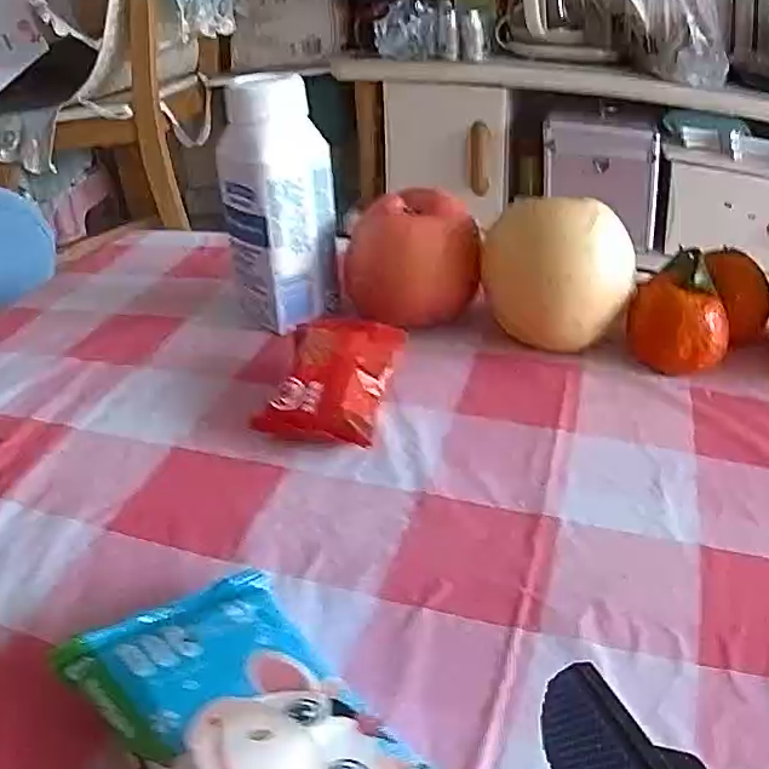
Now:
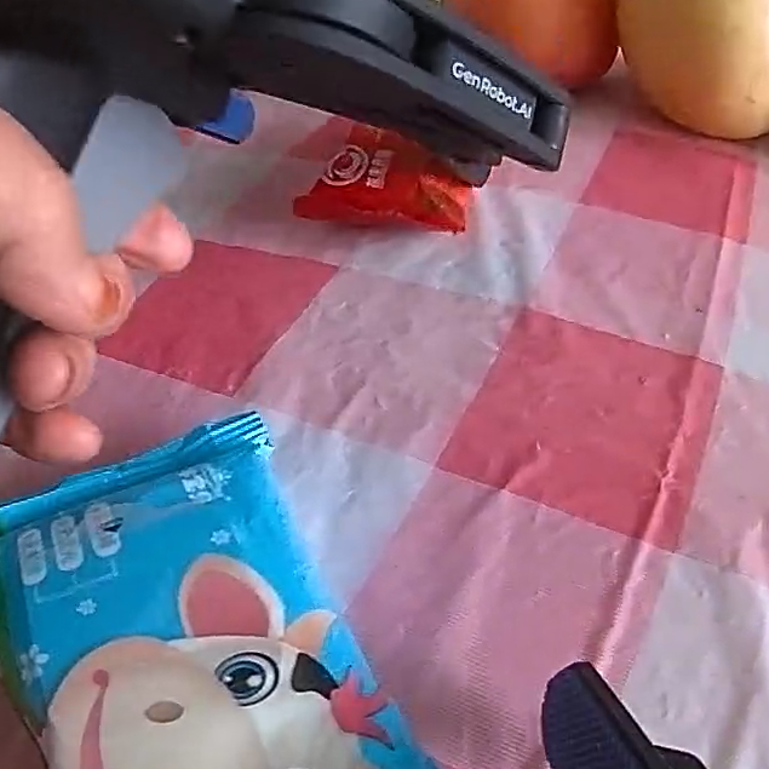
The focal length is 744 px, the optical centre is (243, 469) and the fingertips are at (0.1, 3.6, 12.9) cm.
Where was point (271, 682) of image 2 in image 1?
[319, 713]
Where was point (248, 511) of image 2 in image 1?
[275, 626]
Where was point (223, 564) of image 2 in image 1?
[271, 654]
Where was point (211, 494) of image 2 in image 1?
[248, 617]
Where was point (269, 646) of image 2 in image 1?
[312, 694]
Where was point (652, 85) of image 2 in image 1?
[505, 314]
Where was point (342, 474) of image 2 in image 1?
[316, 607]
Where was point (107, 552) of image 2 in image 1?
[192, 654]
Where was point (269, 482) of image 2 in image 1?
[279, 610]
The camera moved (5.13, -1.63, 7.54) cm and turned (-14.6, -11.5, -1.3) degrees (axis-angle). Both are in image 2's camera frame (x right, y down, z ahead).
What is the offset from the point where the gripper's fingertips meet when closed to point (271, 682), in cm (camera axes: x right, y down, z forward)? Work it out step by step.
Match in image 1: (319, 713)
Lens distortion: small
Corrected for the turn = (319, 713) rotated by (14.6, 11.5, 1.3) degrees = (465, 524)
Shift in x = 465 - 271 = 194 px
Pixels from centre = 465 - 243 = 222 px
Depth = (focal length × move right - pixels from centre × move ahead) / shift = (744 × 5.13 - 222 × 7.54) / 194 = (3816.72 - 1673.88) / 194 = 2142.84 / 194 = 11.0 cm
Right of the camera = (x - centre x) × depth / focal length = (271 - 243) × 11.0 / 744 = 0.4 cm
Down from the camera = (y - centre y) × depth / focal length = (682 - 469) × 11.0 / 744 = 3.1 cm
From the fingertips = (right, down, depth) - fingertips = (0.4, 3.1, 11.0) - (0.1, 3.6, 12.9) = (0.3, -0.5, -1.9) cm
Between the fingers? yes
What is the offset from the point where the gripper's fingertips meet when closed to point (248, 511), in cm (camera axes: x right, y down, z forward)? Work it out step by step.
Match in image 1: (275, 626)
Lens distortion: small
Corrected for the turn = (275, 626) rotated by (14.6, 11.5, 1.3) degrees = (425, 438)
Shift in x = 425 - 248 = 177 px
Pixels from centre = 425 - 243 = 182 px
Depth = (focal length × move right - pixels from centre × move ahead) / shift = (744 × 5.13 - 182 × 7.54) / 177 = (3816.72 - 1372.28) / 177 = 2444.44 / 177 = 13.8 cm
Right of the camera = (x - centre x) × depth / focal length = (248 - 243) × 13.8 / 744 = 0.1 cm
Down from the camera = (y - centre y) × depth / focal length = (511 - 469) × 13.8 / 744 = 0.8 cm
From the fingertips = (right, down, depth) - fingertips = (0.1, 0.8, 13.8) - (0.1, 3.6, 12.9) = (0.0, -2.8, 0.9) cm
Between the fingers? no
